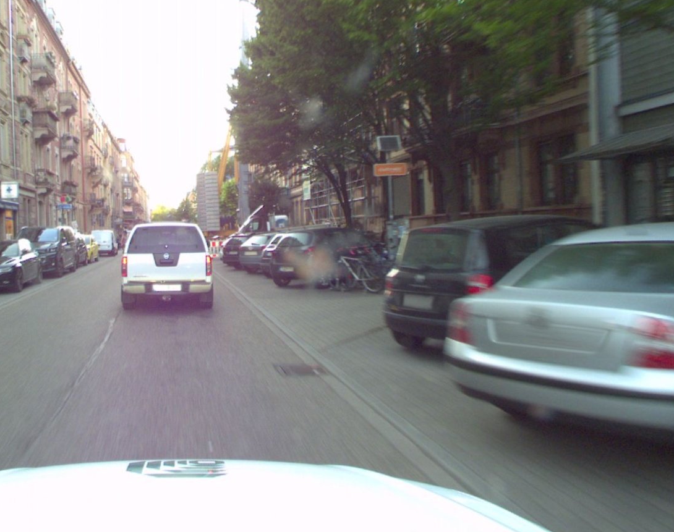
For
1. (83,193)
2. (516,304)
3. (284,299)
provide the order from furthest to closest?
1. (83,193)
2. (284,299)
3. (516,304)

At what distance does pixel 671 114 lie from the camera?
57.2 ft

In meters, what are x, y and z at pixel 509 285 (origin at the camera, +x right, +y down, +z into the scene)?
(1.14, 0.13, 4.86)

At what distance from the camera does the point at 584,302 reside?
4168 millimetres

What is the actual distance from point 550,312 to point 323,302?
325 inches

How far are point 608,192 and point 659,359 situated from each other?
52.9ft

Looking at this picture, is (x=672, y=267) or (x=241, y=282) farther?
(x=241, y=282)

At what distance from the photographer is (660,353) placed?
395 centimetres

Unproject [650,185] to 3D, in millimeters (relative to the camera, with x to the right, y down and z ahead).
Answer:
(7920, -2216, 19156)

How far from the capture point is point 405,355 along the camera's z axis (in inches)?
301

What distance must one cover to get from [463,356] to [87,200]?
5517 centimetres

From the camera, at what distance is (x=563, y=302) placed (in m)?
4.25

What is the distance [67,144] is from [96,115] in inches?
899

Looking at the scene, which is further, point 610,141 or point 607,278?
point 610,141

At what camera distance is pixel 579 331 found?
4141mm

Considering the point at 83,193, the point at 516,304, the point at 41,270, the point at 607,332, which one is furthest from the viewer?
the point at 83,193

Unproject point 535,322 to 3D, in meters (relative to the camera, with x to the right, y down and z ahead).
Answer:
(1.17, 0.35, 4.38)

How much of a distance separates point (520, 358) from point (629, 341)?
0.61 metres

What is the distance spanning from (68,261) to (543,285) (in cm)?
1980

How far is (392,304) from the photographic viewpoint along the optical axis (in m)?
7.72

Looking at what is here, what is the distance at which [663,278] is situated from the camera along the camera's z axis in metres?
4.41

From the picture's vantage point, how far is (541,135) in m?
21.6
